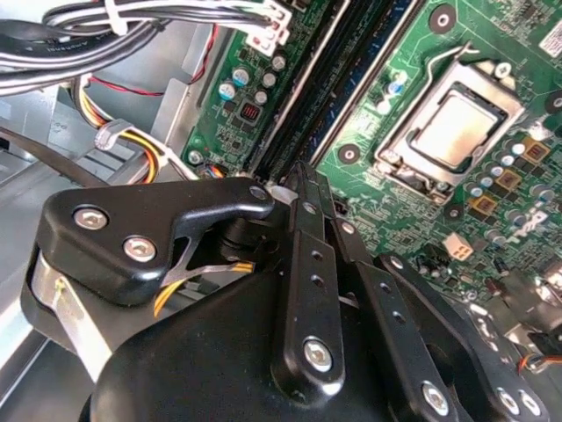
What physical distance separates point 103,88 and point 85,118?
43mm

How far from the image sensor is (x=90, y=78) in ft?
0.605

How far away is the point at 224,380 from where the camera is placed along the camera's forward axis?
0.196ft

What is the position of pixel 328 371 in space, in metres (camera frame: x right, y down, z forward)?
(0.009, 0.030, 0.063)

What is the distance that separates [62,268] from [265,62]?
12.7 cm

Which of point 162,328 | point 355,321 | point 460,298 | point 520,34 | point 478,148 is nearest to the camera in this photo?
point 162,328

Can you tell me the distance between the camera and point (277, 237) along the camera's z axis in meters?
0.116

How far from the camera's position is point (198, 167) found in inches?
7.74

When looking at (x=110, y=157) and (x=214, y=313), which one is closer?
(x=214, y=313)

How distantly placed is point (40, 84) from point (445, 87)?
17.0cm

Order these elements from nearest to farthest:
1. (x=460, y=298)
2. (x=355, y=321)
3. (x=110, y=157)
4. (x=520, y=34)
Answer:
(x=355, y=321)
(x=520, y=34)
(x=110, y=157)
(x=460, y=298)

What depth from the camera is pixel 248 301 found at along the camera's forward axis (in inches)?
3.10

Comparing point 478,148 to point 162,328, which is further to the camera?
point 478,148

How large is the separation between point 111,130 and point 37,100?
32mm

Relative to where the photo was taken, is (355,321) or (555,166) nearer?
(355,321)

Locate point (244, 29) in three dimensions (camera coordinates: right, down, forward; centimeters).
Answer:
(-1.3, -6.7, 13.0)

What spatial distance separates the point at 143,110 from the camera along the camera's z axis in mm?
195

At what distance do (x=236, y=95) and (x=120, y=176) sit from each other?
0.068 m

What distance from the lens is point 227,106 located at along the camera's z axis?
0.179 metres

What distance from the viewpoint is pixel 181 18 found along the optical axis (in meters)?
0.116

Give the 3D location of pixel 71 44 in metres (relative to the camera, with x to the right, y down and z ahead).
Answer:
(-0.070, -0.055, 0.115)

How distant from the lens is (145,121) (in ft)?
0.649

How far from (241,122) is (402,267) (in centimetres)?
11.1
